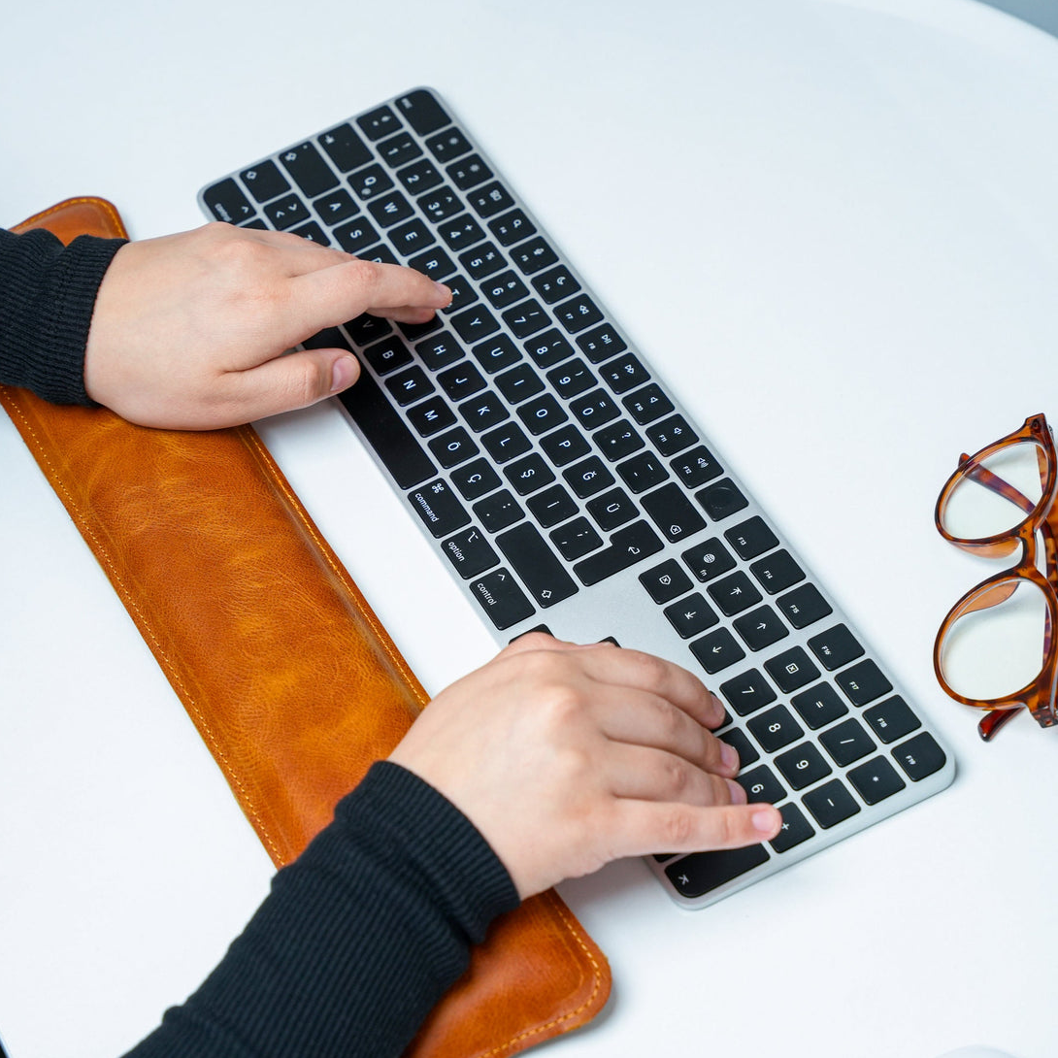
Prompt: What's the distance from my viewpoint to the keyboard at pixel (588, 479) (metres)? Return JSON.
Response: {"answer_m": 0.689}

